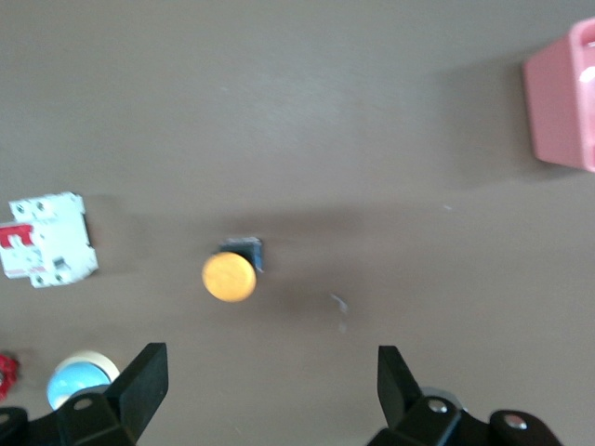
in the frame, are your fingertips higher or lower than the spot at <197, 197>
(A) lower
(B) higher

(A) lower

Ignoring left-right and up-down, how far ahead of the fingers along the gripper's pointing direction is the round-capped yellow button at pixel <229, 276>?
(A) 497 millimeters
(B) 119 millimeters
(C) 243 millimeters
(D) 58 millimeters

(B) 119 millimeters

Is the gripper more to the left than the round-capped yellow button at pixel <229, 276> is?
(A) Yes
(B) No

(B) No

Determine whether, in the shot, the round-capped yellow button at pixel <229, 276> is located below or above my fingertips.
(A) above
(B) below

(A) above

